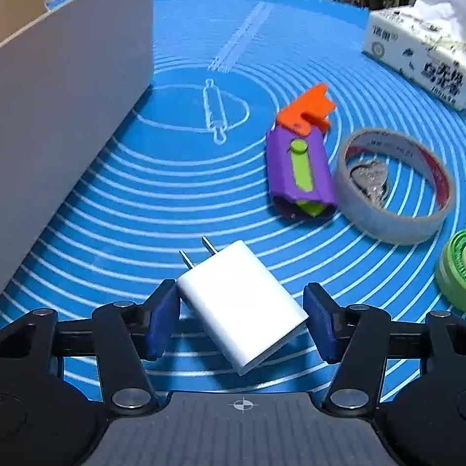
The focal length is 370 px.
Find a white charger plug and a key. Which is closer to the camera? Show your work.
White charger plug: at (240, 304), depth ~ 13.0 cm
Key: at (369, 178), depth ~ 23.5 cm
Depths: 13.0 < 23.5
Answer: white charger plug
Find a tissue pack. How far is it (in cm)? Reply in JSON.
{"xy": [434, 56], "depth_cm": 30.3}
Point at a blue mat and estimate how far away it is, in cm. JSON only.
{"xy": [146, 195], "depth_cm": 22.5}
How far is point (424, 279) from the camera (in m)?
0.193
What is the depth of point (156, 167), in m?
0.241
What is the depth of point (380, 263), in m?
0.200
